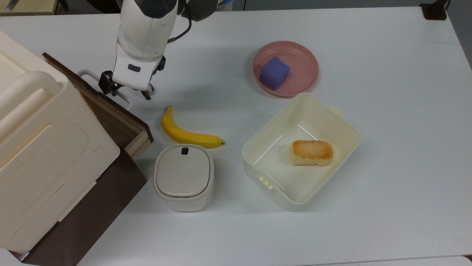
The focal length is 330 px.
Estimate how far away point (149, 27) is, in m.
0.505
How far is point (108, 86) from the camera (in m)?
0.689
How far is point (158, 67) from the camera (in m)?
0.770
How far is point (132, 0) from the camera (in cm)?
48.2
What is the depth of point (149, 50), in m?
0.572
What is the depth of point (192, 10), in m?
0.592
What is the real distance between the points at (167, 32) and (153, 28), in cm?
3.3
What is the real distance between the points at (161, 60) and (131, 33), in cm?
21.0
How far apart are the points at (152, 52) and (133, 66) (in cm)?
4.5
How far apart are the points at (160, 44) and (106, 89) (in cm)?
21.5
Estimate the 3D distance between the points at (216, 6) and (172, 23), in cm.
12.0
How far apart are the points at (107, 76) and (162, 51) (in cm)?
15.0
